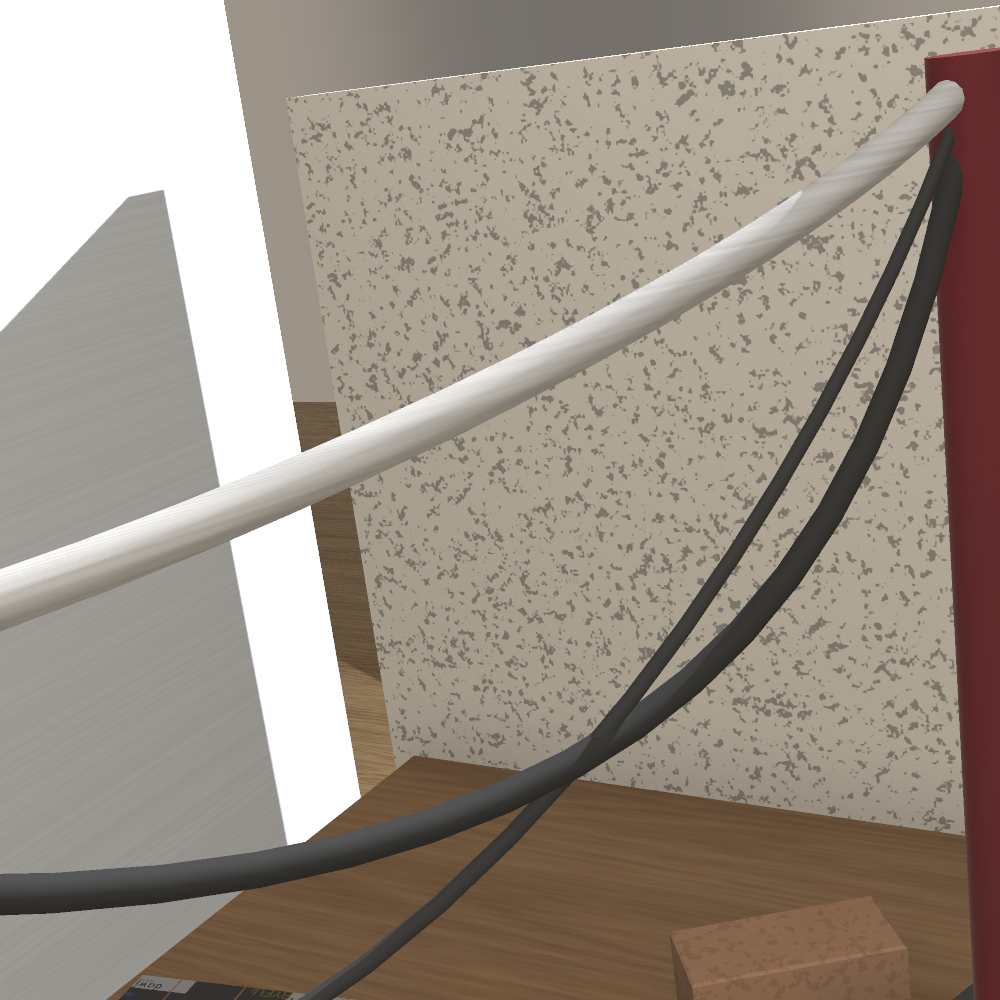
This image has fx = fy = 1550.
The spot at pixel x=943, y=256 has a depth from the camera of 13.7 inches.
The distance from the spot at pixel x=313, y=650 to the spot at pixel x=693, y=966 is 12.2 inches.
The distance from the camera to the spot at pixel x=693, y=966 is 19.1 inches.
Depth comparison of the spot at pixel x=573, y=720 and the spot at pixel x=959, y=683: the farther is the spot at pixel x=573, y=720.
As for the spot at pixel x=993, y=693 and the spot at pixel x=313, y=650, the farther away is the spot at pixel x=313, y=650.
